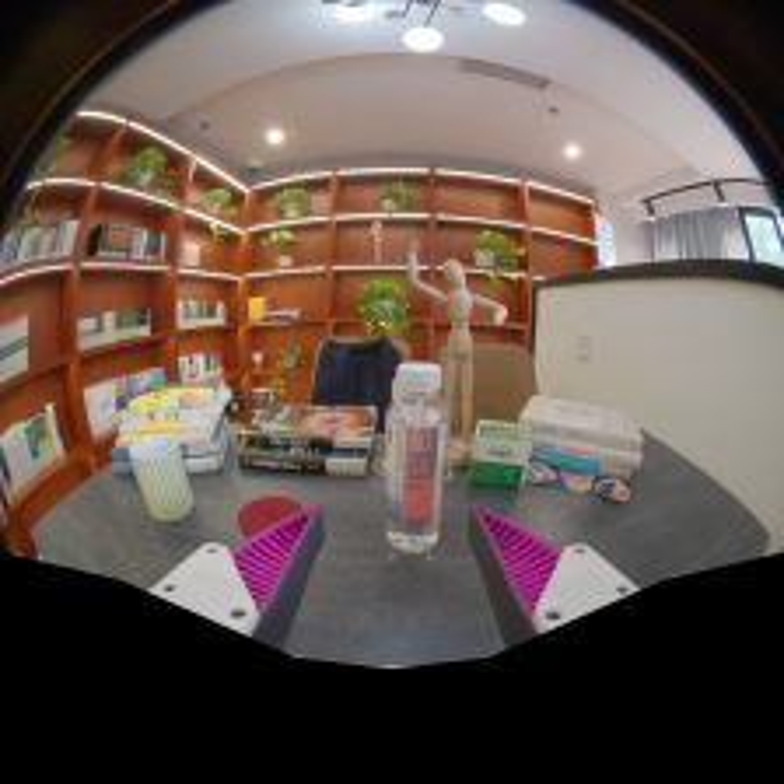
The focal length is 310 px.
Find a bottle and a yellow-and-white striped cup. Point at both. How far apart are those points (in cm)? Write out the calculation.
Bottle: pixel (414, 414), depth ≈ 25.2 cm
Yellow-and-white striped cup: pixel (155, 460), depth ≈ 27.0 cm
Difference across the image ≈ 30.5 cm
Depth difference = 27.0 − 25.2 = 1.8 cm
Straight-line distance = √(difference across the image² + depth difference²) = √(30.5² + 1.8²) = 30.6 cm
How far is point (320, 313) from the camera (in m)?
2.479
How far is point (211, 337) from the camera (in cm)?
229.5
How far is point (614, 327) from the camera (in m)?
0.688
